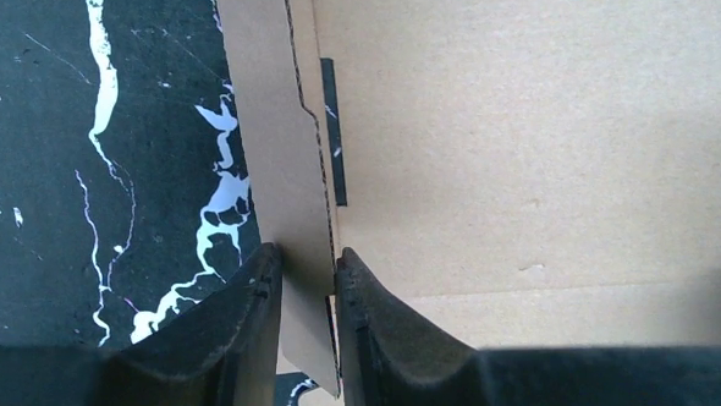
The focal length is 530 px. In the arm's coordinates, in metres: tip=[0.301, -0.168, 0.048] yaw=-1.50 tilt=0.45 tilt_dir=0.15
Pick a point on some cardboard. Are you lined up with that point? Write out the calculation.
Cardboard: pixel (582, 45)
Spot straight below the gripper: (308, 243)
Error right in the image: about 0.077 m
Error up in the image: about 0.054 m
Image right, in the arm's axes = (cos(yaw), sin(yaw)) = (cos(-1.50), sin(-1.50)) = (0.071, -0.997)
Image up, in the arm's axes = (-sin(yaw), cos(yaw)) = (0.997, 0.071)
Move = error right * image right + error up * image up = 0.077 * (0.071, -0.997) + 0.054 * (0.997, 0.071) = (0.059, -0.073) m
Target = tip + move = (0.301, -0.168) + (0.059, -0.073) = (0.360, -0.241) m
Length of the move = sqrt(0.059^2 + (-0.073)^2) = 0.094 m
Lined up (within 0.02 m)? 0.094 >= 0.02, so no
